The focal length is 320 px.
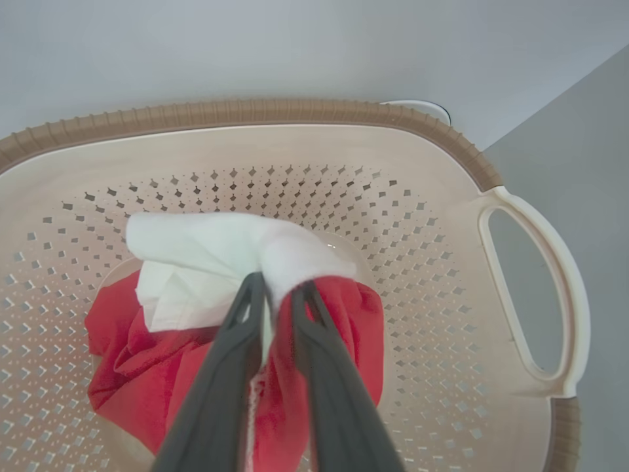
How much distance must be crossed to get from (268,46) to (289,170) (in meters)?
0.083

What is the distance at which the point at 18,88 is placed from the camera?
4.86 inches

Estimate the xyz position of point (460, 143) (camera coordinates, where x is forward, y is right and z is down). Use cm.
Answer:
(17.0, 7.4, -4.7)

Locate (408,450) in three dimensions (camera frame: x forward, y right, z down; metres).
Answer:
(0.219, 0.062, 0.142)

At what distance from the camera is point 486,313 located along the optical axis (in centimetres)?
19.6

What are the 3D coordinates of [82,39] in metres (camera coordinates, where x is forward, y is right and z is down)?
(0.110, -0.089, -0.077)

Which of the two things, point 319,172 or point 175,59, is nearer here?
point 175,59

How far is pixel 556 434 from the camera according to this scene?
16.0 cm

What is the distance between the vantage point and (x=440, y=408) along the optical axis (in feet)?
0.707

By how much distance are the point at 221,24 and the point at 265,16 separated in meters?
0.017

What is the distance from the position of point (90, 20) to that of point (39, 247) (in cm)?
14.7

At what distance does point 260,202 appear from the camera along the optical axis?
23.0cm

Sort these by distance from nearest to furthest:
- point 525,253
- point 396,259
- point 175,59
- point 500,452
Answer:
point 175,59, point 500,452, point 396,259, point 525,253

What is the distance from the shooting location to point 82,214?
0.600ft

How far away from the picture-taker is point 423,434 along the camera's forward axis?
0.219 m

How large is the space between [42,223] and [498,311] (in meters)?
0.270

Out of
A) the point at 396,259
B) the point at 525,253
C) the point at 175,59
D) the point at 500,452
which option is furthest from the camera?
the point at 525,253

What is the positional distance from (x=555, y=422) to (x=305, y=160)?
0.610ft

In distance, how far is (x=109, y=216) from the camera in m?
0.192

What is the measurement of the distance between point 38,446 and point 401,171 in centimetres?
28.2

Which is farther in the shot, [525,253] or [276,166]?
[525,253]

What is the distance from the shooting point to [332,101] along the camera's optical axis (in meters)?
0.173
